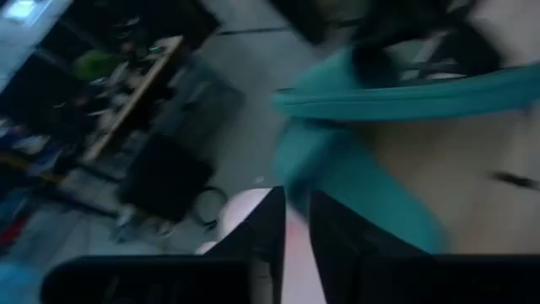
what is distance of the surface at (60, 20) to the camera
3.355 metres.
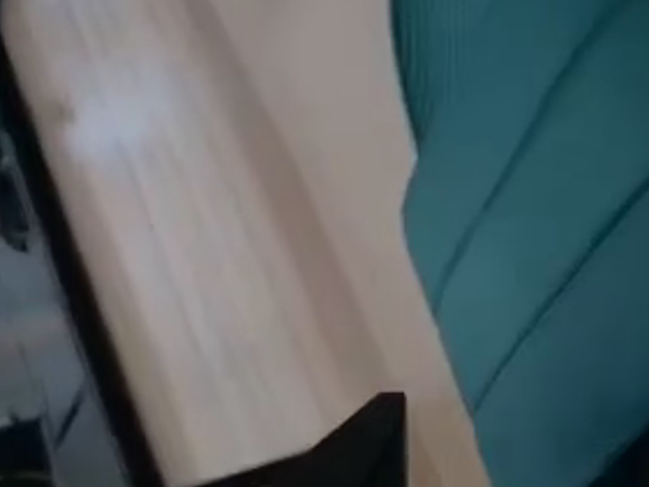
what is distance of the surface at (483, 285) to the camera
0.128 metres.
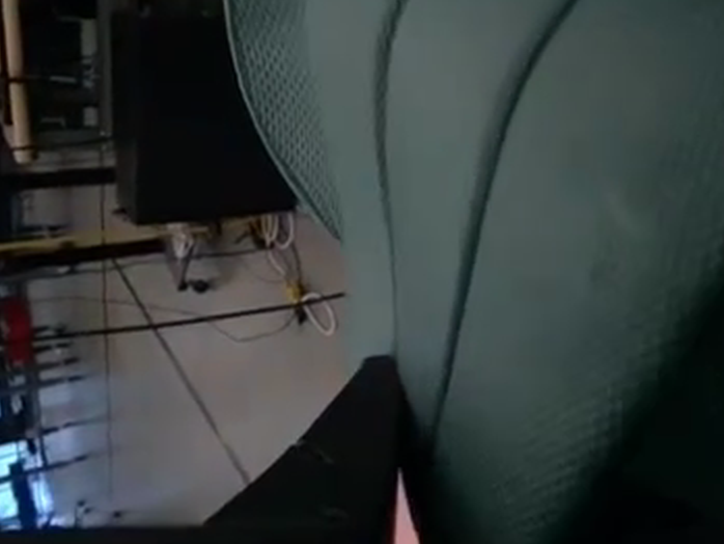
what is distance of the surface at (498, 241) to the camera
0.071 metres.
